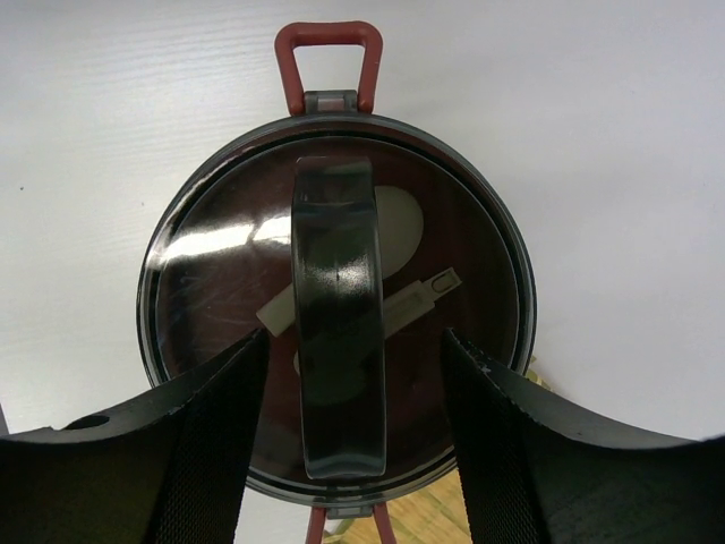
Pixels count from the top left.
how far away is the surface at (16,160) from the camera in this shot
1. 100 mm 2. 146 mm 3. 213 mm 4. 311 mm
4. 311 mm
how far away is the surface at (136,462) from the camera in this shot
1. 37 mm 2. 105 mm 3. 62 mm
3. 62 mm
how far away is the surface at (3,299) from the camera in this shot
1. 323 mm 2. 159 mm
1. 323 mm
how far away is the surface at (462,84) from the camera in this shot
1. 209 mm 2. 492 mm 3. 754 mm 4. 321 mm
4. 321 mm
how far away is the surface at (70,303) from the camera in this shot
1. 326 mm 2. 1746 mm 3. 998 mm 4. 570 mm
1. 326 mm
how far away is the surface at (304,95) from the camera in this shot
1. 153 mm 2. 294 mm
1. 153 mm
